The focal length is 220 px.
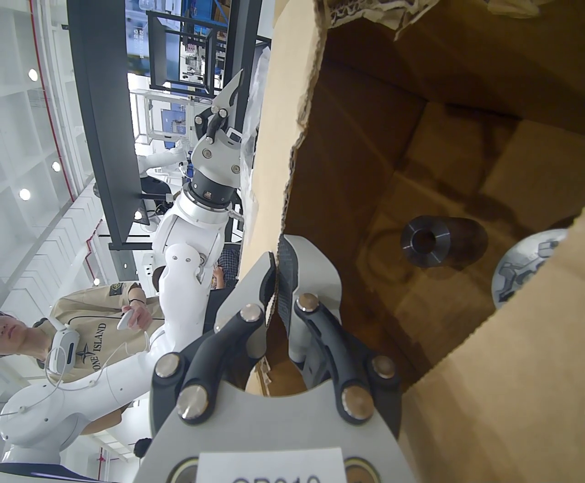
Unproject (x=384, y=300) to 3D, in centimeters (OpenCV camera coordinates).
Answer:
(10.9, 7.3, 24.7)

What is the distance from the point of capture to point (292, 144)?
3.86 inches

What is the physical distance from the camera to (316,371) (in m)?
0.07

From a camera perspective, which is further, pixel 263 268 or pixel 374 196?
pixel 374 196

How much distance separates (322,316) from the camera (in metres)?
0.08

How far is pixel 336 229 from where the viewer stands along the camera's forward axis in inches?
9.88

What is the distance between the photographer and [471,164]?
170 mm

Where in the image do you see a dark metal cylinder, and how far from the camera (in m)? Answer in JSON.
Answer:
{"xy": [439, 239], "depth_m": 0.151}

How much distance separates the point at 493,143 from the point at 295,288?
193 mm

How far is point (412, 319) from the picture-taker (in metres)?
0.22

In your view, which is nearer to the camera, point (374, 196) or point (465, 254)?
point (465, 254)

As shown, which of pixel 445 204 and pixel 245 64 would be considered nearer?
pixel 445 204

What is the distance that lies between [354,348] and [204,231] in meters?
0.31

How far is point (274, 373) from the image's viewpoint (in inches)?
7.15

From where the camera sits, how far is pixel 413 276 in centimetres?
21.6

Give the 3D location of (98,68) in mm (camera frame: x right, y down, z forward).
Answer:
(-422, -376, 447)

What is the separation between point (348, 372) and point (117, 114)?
80.3cm

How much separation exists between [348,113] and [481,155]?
11.2 centimetres
